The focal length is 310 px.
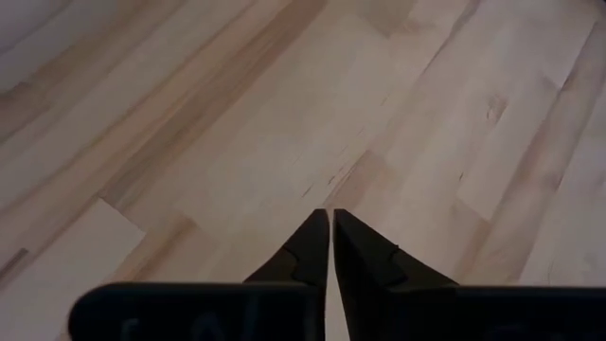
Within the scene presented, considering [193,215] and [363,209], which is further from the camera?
[363,209]

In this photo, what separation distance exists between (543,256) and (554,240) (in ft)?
0.073

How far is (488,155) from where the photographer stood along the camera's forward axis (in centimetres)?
30.1

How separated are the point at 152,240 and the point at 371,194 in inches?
6.87

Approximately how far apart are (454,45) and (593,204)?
0.728 feet

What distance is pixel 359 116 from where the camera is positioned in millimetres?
276

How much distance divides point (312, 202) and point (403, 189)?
84 millimetres

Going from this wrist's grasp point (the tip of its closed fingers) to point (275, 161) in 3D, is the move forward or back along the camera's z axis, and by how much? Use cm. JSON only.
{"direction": "forward", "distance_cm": 14.0}

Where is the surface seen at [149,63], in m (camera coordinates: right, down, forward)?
(-0.123, -0.087, 0.241)

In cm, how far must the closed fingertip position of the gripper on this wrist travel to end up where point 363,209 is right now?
15.5

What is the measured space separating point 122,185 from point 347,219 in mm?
192

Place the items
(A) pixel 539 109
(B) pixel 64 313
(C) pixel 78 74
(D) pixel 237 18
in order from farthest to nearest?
(A) pixel 539 109 > (D) pixel 237 18 > (C) pixel 78 74 > (B) pixel 64 313

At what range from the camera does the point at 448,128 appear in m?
0.296

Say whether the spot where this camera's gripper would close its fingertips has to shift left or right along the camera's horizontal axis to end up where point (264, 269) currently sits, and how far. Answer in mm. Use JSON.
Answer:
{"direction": "left", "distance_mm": 19}

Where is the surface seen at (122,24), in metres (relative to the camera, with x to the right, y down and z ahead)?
(-0.146, -0.119, 0.242)

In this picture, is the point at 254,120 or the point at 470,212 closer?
the point at 254,120

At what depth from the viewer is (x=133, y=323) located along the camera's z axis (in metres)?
0.035

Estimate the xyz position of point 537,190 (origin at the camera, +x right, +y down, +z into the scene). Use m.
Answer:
(0.235, 0.017, 0.307)

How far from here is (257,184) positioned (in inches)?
9.55

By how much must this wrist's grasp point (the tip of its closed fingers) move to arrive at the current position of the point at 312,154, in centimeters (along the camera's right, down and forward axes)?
(-0.3, -3.5, 14.9)

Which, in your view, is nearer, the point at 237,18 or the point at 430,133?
the point at 237,18

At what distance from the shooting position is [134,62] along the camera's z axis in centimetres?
23.9

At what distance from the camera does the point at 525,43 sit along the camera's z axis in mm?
345

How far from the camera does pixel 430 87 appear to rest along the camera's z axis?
0.301 meters

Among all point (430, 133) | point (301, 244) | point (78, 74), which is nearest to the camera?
point (301, 244)

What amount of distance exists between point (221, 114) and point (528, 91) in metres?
0.326

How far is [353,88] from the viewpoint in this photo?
28.0cm
